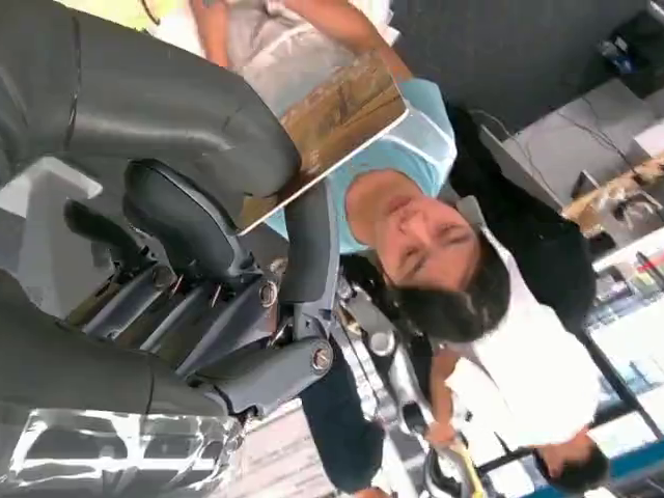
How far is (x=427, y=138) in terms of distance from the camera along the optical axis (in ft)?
2.569

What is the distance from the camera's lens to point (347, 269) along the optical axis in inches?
85.54

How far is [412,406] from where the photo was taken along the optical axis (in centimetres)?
195.0

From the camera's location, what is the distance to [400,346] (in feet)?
6.558

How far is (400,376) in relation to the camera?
1.973 m

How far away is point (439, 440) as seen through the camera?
6.282ft

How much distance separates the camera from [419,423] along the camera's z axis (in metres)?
1.934
